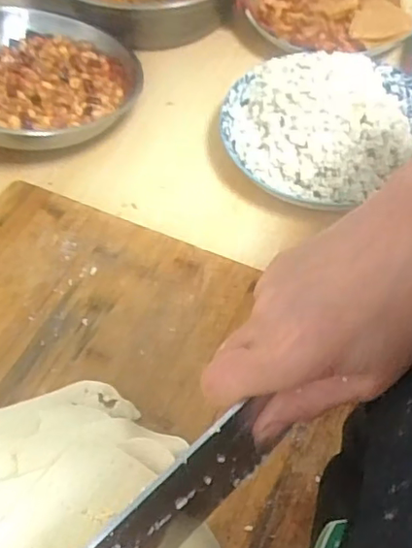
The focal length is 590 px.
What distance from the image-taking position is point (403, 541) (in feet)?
0.629

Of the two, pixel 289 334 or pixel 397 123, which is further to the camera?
pixel 397 123

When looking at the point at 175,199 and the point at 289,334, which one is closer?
the point at 289,334

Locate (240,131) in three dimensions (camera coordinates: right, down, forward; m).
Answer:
(0.032, -0.131, 0.562)

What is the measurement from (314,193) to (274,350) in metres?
0.322

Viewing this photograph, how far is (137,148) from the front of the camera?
23.40 inches

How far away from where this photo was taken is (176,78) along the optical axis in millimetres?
654

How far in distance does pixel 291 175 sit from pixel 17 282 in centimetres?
25.0

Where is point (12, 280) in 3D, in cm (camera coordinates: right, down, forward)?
(-15.7, 0.6, 47.6)

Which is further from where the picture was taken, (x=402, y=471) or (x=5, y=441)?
(x=5, y=441)

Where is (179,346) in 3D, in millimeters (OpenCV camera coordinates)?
(-20, 55, 439)

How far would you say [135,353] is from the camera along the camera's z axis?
1.429 ft

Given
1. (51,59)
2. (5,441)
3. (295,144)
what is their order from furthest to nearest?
1. (51,59)
2. (295,144)
3. (5,441)

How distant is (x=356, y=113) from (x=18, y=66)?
13.55 inches

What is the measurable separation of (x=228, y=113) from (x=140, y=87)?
11.5 centimetres

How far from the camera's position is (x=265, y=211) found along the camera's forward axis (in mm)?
545

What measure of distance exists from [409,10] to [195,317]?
0.462 m

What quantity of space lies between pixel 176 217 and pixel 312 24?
0.905 ft

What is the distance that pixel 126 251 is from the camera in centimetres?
49.1

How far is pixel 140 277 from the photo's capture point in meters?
0.476

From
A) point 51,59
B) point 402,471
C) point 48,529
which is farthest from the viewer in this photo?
point 51,59

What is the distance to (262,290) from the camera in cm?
25.0

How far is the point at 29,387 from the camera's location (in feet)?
1.378
